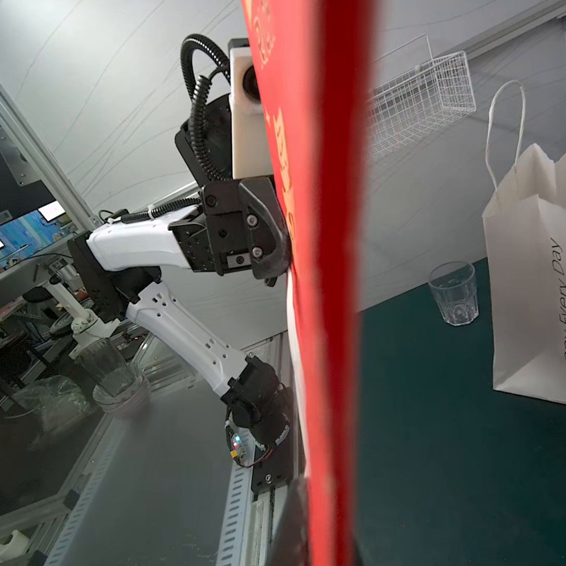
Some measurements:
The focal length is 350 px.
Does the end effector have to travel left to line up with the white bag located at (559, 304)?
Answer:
no
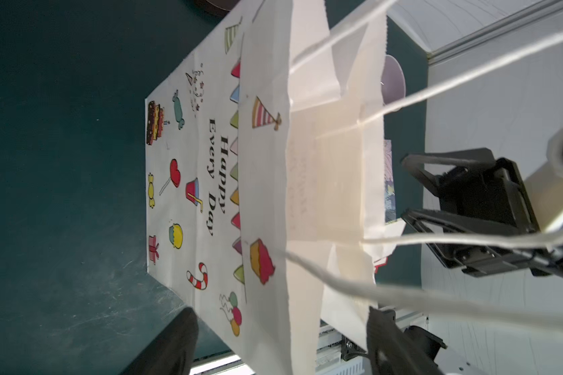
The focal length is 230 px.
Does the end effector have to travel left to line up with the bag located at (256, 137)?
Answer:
yes
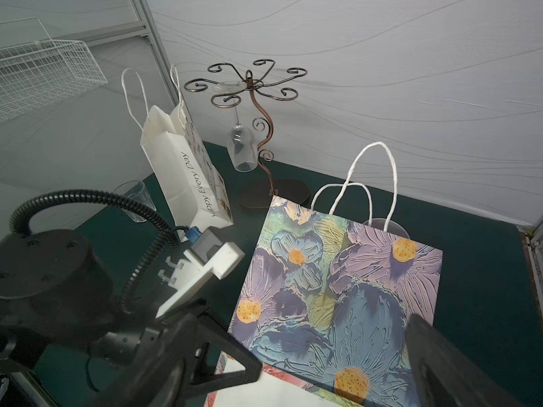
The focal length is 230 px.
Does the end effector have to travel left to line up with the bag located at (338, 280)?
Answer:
no
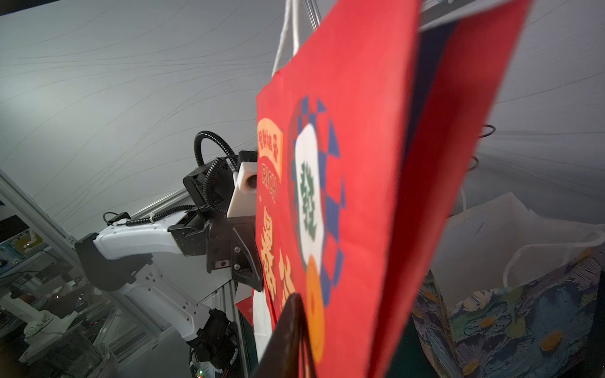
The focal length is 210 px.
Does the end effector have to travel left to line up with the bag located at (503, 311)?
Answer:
no
